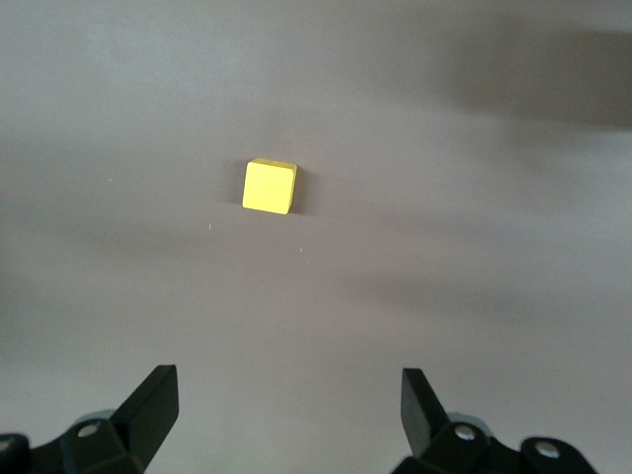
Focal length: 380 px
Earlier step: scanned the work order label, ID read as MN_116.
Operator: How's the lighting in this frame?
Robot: Dim and soft, with faint shadows
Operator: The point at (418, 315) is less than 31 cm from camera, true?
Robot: no
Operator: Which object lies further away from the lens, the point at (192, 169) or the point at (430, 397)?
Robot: point at (192, 169)
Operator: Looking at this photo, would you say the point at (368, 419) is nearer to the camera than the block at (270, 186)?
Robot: no
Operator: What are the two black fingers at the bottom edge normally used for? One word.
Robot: Grasping
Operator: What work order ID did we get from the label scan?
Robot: The work order ID was MN_116.
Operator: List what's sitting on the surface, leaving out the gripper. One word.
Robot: Cube
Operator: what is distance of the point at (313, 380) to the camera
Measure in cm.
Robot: 53.3
